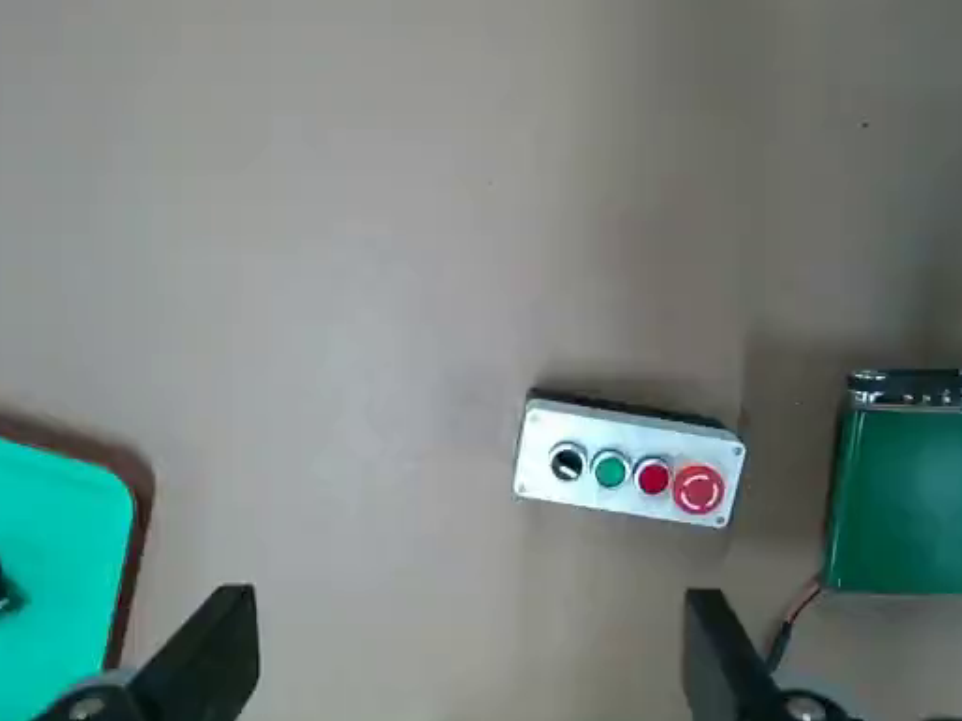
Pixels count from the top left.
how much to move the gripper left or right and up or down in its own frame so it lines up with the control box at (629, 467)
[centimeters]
9.0cm right / 7.8cm down
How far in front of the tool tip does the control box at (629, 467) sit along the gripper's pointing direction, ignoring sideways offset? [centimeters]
About 39.5cm
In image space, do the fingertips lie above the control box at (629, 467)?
No
